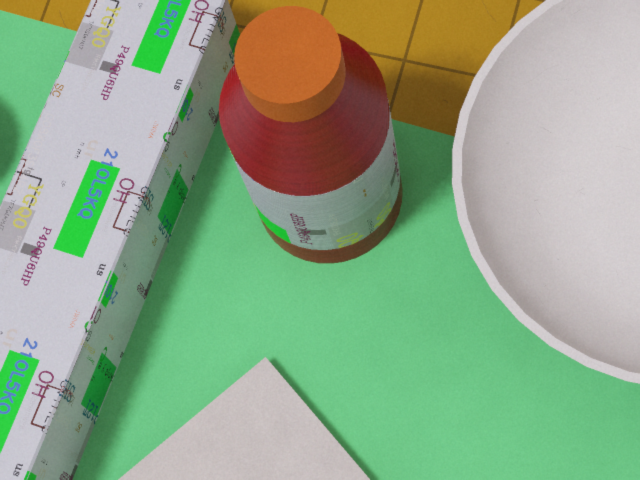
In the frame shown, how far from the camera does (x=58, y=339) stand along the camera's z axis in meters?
0.470

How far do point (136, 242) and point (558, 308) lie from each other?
0.453 ft

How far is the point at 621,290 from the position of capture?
49.4 cm

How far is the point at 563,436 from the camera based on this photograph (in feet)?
1.589

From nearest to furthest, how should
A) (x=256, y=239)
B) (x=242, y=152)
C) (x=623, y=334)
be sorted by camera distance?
(x=242, y=152)
(x=623, y=334)
(x=256, y=239)

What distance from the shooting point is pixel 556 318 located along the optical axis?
1.559 feet

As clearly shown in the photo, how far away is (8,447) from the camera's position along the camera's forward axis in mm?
460

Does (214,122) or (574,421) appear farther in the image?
(214,122)

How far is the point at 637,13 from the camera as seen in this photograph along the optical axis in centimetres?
50.3

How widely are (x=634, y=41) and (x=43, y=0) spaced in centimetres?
21.8

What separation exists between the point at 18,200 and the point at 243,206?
3.14 inches

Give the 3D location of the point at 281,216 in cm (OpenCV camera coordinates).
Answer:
(-1.2, -0.7, 47.5)

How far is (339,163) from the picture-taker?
0.438 m

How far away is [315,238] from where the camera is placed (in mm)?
488

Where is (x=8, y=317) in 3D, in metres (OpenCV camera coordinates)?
(-0.098, 0.024, 0.474)

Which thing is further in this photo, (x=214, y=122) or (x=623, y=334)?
(x=214, y=122)

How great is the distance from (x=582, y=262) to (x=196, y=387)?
13.5 cm

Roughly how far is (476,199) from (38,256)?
14.2 centimetres

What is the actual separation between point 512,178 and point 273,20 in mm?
118

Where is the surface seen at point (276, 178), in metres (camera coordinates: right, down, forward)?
(-0.013, -0.018, 0.441)

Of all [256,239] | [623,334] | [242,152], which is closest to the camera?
[242,152]

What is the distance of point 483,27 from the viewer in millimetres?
537

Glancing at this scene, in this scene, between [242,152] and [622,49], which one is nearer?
[242,152]
